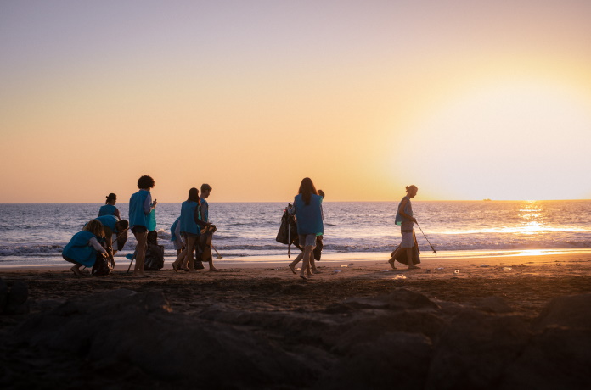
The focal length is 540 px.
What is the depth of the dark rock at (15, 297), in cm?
570.7
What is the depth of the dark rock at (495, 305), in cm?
473.4
